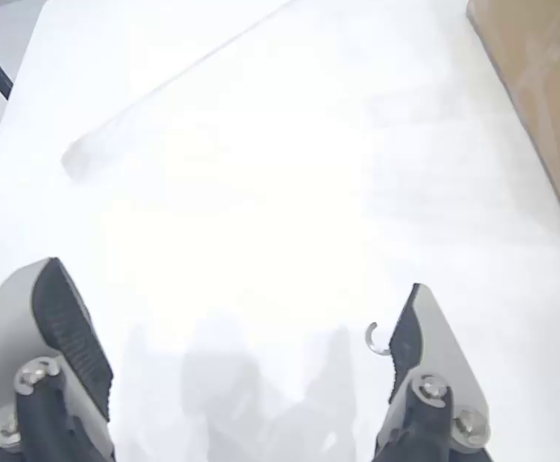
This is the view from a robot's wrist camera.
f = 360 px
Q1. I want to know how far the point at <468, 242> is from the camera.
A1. About 21.9 cm

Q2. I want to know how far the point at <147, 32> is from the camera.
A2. About 35.0 cm

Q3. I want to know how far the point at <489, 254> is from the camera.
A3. About 21.4 cm

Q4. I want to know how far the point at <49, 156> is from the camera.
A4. About 27.4 cm

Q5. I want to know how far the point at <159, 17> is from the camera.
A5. About 36.1 cm

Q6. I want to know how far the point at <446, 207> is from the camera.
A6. About 23.2 cm

